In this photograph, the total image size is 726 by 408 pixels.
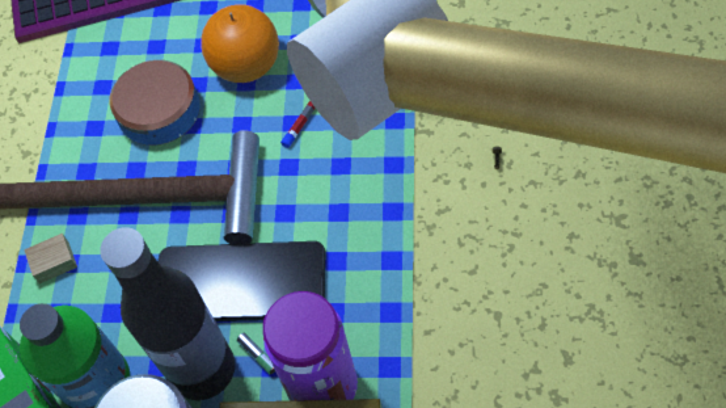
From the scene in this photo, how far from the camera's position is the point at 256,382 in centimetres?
84.5

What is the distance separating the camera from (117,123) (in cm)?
99.4

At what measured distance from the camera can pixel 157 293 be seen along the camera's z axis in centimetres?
69.4

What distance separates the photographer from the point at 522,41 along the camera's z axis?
39.0 centimetres

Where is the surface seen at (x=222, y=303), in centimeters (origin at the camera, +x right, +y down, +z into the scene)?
(-12.6, 8.9, 87.5)

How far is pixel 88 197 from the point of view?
0.93m

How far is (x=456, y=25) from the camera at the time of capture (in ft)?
1.35

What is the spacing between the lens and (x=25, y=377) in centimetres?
80.1

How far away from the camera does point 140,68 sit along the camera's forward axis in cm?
98.1

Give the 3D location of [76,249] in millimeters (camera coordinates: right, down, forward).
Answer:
(-271, 43, 925)

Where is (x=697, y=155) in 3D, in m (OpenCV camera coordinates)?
(0.120, -0.017, 0.357)

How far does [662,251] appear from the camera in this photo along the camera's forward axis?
87.4cm
